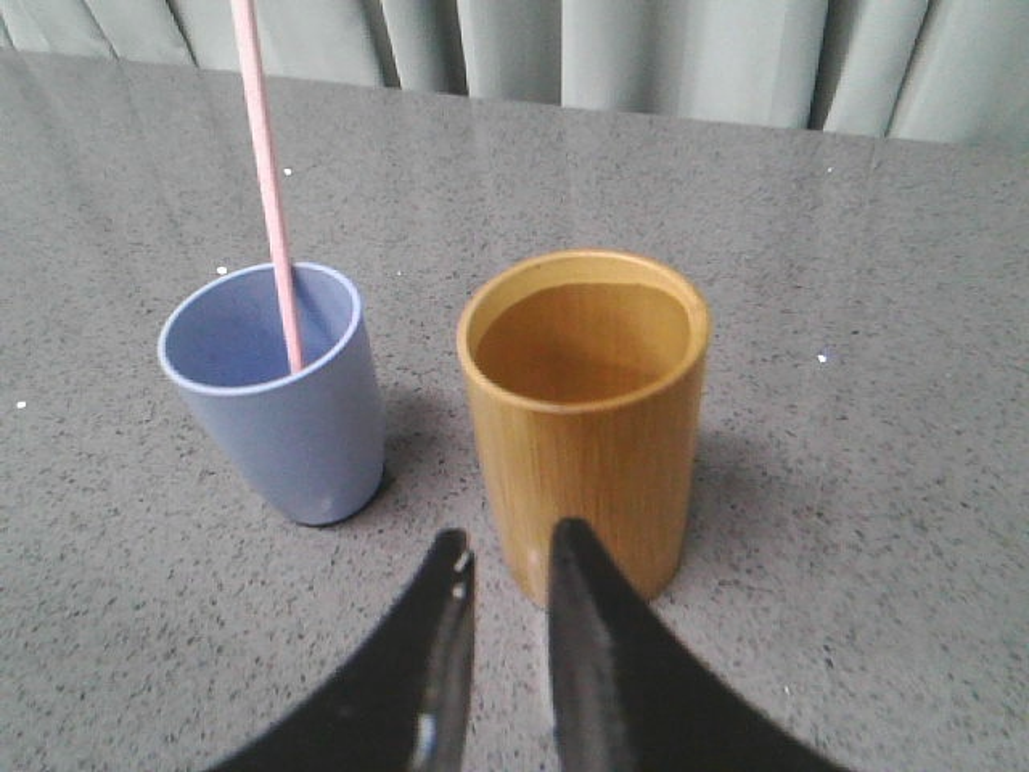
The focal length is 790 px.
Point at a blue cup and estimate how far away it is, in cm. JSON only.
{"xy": [301, 433], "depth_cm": 30.5}
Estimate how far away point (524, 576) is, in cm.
31.6
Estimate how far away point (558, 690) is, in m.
0.105
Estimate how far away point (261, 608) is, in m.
0.339
